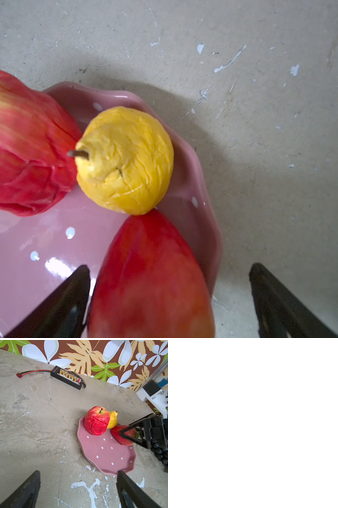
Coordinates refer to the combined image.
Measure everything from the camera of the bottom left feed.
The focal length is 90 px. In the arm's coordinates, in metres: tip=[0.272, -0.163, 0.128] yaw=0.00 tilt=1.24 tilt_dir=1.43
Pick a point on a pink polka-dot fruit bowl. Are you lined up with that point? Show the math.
Pink polka-dot fruit bowl: at (104, 454)
Where the gripper would land if lowered straight down: (54, 494)
Error right in the image ~ 0.122 m
Error up in the image ~ 0.087 m
Image right, in the arm's axes = (cos(yaw), sin(yaw)) = (cos(0.00), sin(0.00)) = (1.000, 0.000)
Image up, in the arm's axes = (-sin(yaw), cos(yaw)) = (0.000, 1.000)
Move = error right * image right + error up * image up = 0.122 * (1.000, 0.000) + 0.087 * (0.000, 1.000) = (0.122, 0.087) m
Target = tip + move = (0.272, -0.163) + (0.122, 0.087) = (0.394, -0.076) m
Length of the move = sqrt(0.122**2 + 0.087**2) = 0.150 m
Lined up (within 0.02 m)? 0.150 >= 0.02, so no
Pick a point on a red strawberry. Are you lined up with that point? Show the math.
Red strawberry: at (116, 432)
Where the gripper would land if lowered straight down: (54, 494)
Error right in the image ~ 0.162 m
Error up in the image ~ 0.154 m
Image right, in the arm's axes = (cos(yaw), sin(yaw)) = (cos(0.00), sin(0.00)) = (1.000, 0.000)
Image up, in the arm's axes = (-sin(yaw), cos(yaw)) = (0.000, 1.000)
Move = error right * image right + error up * image up = 0.162 * (1.000, 0.000) + 0.154 * (0.000, 1.000) = (0.162, 0.154) m
Target = tip + move = (0.272, -0.163) + (0.162, 0.154) = (0.434, -0.009) m
Length of the move = sqrt(0.162**2 + 0.154**2) = 0.224 m
Lined up (within 0.02 m)? 0.224 >= 0.02, so no
